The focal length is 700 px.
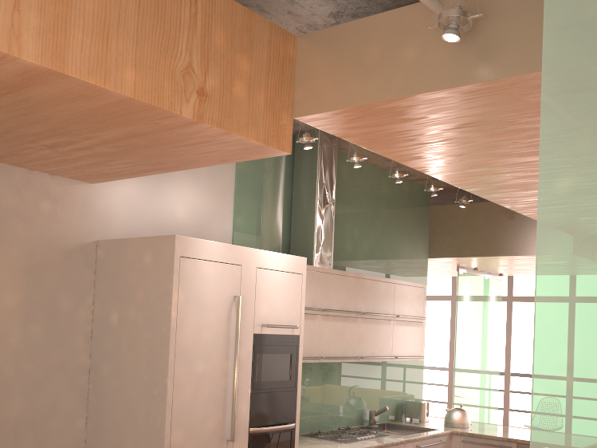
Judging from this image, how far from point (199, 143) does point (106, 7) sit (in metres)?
0.82

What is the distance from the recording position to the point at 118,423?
4.04 m

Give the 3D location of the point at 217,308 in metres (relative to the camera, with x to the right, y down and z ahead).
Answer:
(-0.48, 0.50, 4.16)

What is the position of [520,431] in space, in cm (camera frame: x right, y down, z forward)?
(212, 198, 652)

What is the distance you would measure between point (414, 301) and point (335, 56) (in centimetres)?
374

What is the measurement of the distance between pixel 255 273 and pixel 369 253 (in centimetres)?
251

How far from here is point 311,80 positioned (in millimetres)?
3416

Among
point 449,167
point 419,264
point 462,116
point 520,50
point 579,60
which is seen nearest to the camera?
point 579,60

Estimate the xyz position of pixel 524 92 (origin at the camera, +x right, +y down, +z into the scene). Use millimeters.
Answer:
(926, -535, 2930)

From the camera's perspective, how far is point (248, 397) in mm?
4317

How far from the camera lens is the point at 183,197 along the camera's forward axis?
16.3ft

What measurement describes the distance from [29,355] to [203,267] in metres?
1.11

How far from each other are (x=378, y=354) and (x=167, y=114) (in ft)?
12.4

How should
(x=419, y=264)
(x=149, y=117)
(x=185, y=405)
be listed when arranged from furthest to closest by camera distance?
(x=419, y=264) > (x=185, y=405) > (x=149, y=117)

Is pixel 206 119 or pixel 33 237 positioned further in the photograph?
pixel 33 237

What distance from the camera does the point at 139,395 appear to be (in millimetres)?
3964

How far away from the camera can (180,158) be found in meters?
3.63

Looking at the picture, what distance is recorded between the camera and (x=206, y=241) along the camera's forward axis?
13.6 ft

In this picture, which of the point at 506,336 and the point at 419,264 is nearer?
the point at 419,264

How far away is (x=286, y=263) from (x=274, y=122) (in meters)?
1.53

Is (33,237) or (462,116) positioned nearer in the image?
(462,116)

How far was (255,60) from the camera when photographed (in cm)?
326

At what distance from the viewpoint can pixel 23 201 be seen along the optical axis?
4.04 metres
